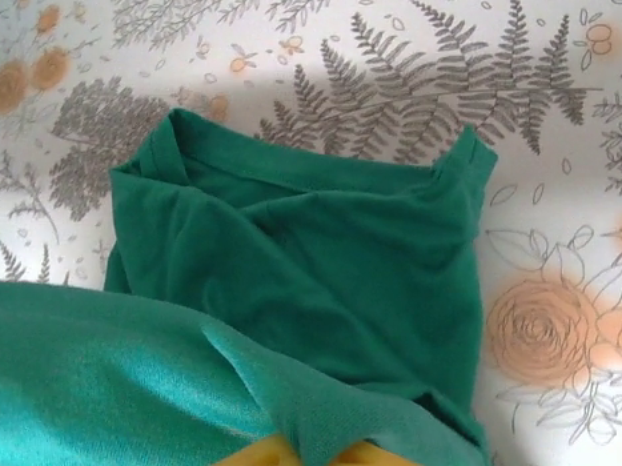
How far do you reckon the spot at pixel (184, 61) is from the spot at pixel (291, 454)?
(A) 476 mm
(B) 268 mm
B

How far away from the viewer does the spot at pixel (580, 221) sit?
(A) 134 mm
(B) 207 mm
B

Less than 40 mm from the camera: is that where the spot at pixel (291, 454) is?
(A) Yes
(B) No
B

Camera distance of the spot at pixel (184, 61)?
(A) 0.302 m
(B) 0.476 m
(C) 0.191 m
A

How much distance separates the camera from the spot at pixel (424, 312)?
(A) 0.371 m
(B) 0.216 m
B

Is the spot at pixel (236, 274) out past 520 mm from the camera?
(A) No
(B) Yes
A

